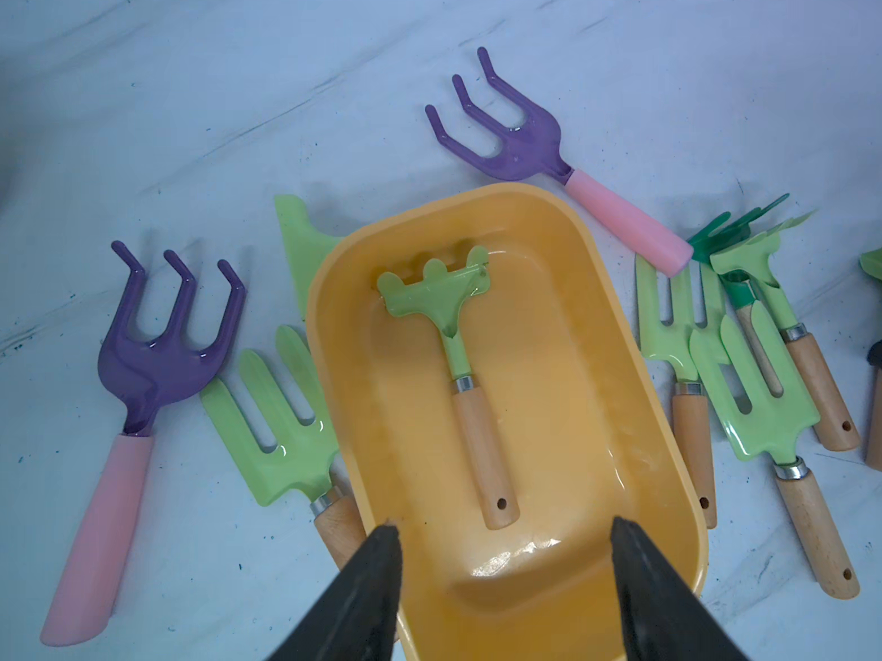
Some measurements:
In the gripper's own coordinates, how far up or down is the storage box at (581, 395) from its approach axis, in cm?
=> 7.2cm down
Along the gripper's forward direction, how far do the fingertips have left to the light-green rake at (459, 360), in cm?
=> 14.8cm
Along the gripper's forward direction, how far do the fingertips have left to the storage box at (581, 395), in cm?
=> 15.0cm
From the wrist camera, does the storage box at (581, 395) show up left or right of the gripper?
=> right
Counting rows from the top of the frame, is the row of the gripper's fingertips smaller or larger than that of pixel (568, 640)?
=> smaller
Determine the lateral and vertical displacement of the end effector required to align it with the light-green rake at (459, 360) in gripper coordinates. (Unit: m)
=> 0.021m left; 0.045m down
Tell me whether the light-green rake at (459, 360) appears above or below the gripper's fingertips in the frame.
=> above
